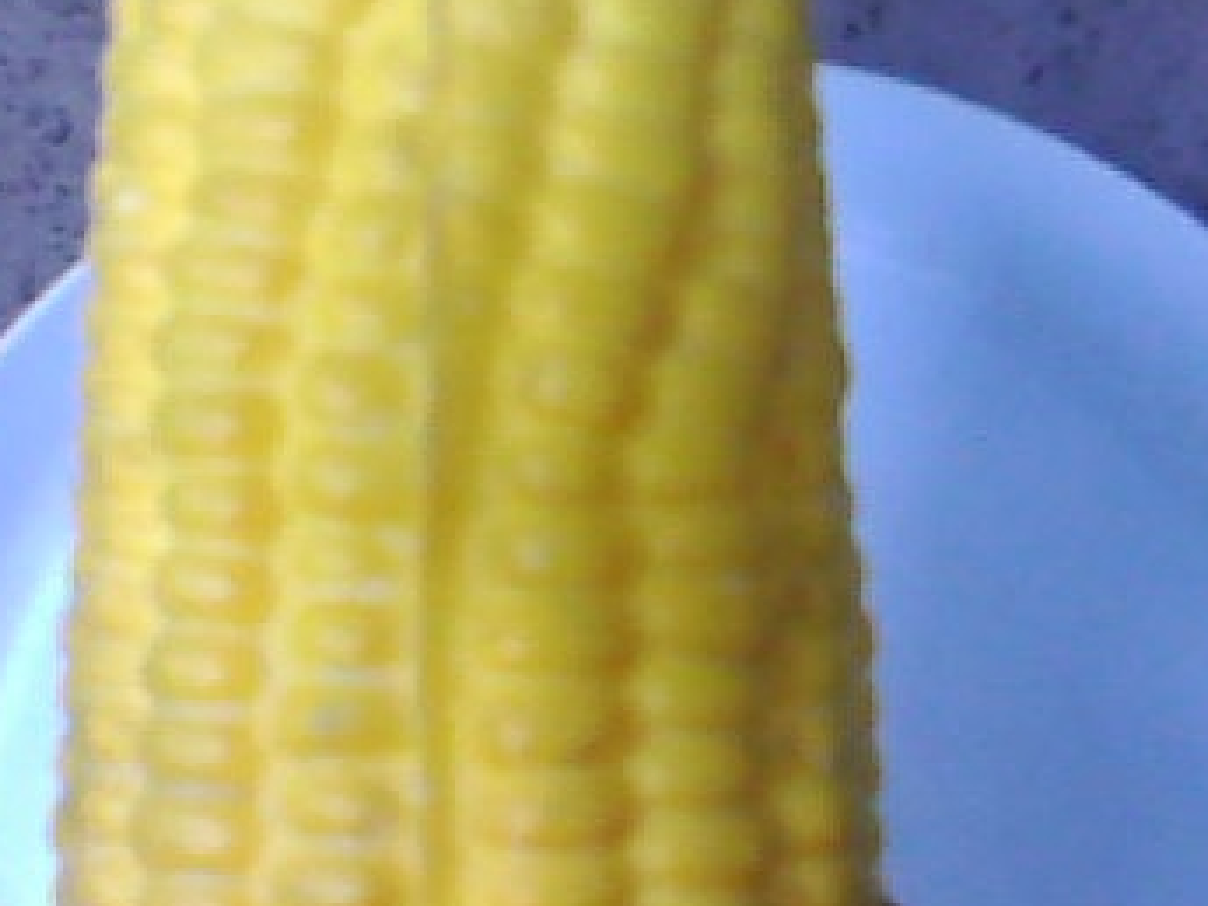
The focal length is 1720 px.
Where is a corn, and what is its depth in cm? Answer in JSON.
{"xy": [467, 820], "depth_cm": 7.8}
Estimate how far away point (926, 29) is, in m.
0.20
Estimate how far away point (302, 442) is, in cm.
8.2
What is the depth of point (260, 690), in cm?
8.0
